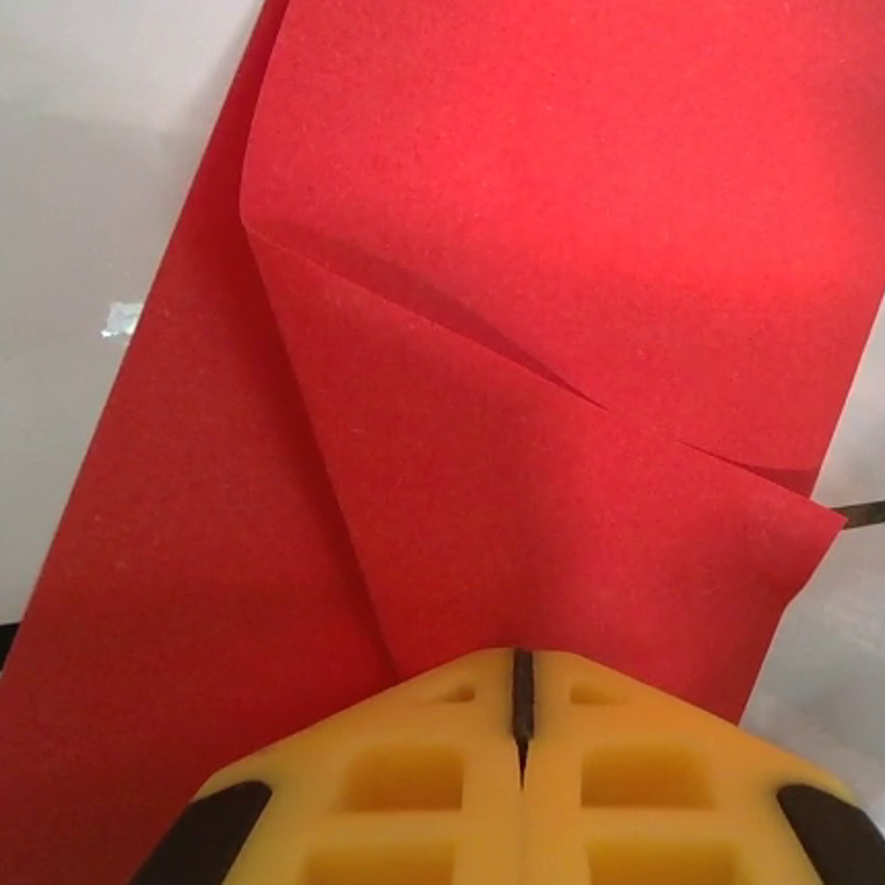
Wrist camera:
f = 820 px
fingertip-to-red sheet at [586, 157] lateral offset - right by 0.7 cm
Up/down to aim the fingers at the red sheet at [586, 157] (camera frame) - up
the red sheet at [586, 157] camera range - 9.0 cm
